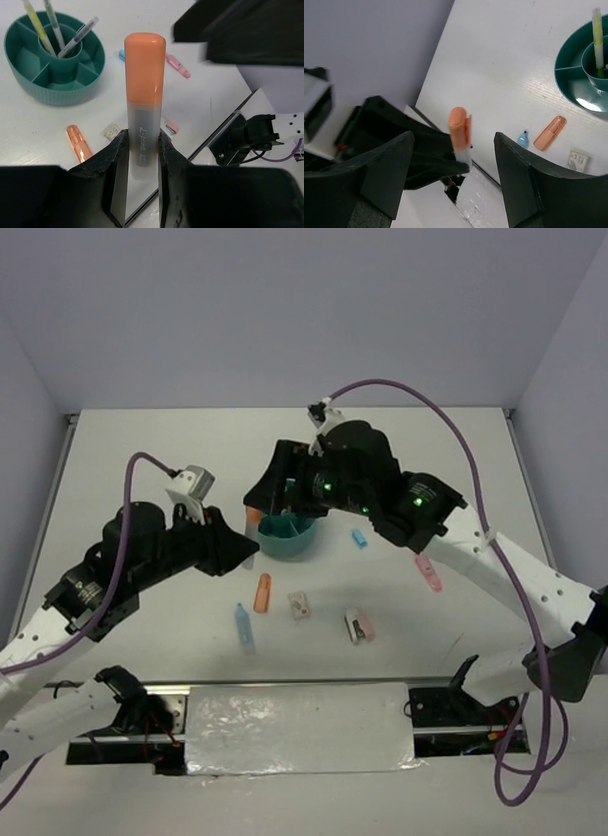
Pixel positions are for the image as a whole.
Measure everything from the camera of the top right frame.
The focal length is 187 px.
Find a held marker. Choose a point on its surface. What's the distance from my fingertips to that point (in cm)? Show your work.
Where the fingertips would meet: pixel (452, 136), depth ≈ 14.9 cm
Held marker: pixel (460, 130), depth ≈ 16.0 cm
Ahead = object depth − fingertip depth = 16.0 − 14.9 = 1.1 cm
Right of the fingertips ≈ 0.6 cm
Down from the fingertips ≈ -0.4 cm
Total distance = √(ahead² + right² + down²) = √(1.1² + 0.6² + (-0.4)²) = 1.3 cm
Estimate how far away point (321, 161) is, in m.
0.196
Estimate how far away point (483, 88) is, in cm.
53.2
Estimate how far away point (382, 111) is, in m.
0.196
